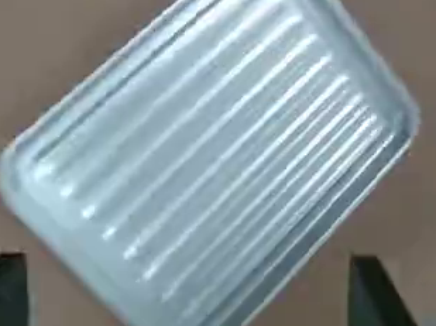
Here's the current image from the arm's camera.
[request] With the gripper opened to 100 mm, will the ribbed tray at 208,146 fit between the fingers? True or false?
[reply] False
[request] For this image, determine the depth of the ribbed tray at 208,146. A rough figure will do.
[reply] 385 mm
